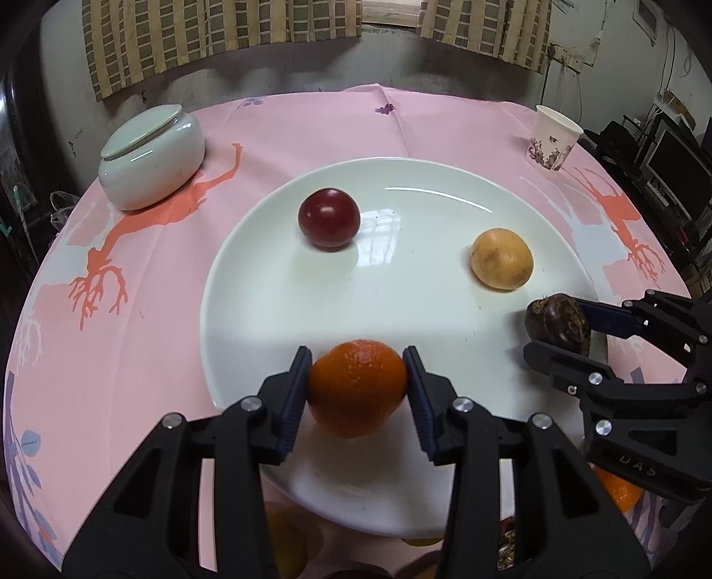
Question: I'd like the distance from the camera to the white lidded ceramic jar at (151, 157). Reply in plain English.
Answer: Close to 19.0 cm.

Question: What's the distance to the glossy dark red plum at (329, 217) from the camera position? Reply in plain English.
Answer: Maybe 16.7 cm.

Question: Pick the farther one: the pink-clothed desk at (312, 120) or the large white ceramic plate at (401, 187). Reply in plain English.
Answer: My answer is the pink-clothed desk.

Question: The round orange citrus fruit at (357, 386) — depth? Reply in plain English.
Answer: It's 9.3 cm away.

Question: Quick one: depth of point (561, 198)? Reply in plain English.
Answer: Its depth is about 25.2 cm.

